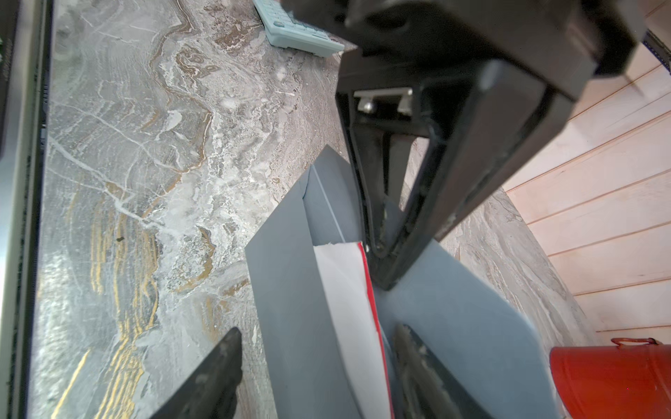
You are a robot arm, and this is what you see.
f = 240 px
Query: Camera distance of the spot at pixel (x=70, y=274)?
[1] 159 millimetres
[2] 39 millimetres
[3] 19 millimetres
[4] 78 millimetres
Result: 1
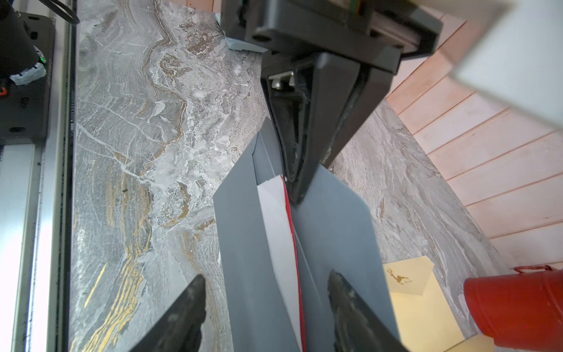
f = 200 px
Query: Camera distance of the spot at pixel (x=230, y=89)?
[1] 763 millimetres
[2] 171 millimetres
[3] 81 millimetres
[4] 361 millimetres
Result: 4
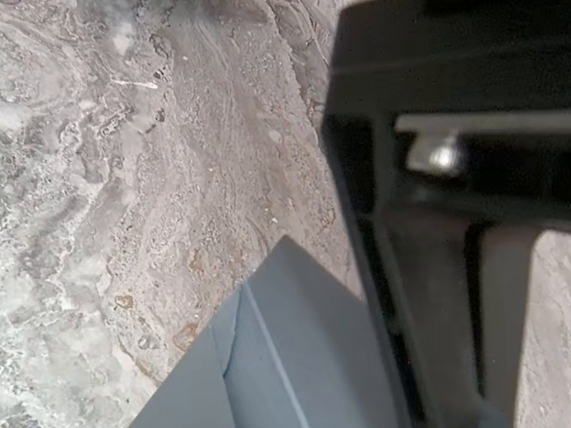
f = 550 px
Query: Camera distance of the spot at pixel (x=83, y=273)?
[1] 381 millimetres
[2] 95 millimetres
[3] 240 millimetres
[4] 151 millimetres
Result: 3
